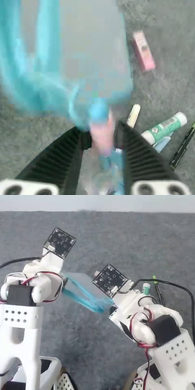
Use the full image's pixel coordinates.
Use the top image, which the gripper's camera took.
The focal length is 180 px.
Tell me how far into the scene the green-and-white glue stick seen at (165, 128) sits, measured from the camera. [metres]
0.258 m.
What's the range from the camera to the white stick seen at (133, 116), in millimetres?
263 mm.
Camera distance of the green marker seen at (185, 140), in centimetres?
27.4 cm.
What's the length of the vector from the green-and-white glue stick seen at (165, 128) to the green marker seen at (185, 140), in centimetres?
4.5 cm.
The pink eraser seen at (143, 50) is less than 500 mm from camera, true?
Yes.
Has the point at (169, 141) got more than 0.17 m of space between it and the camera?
Yes.
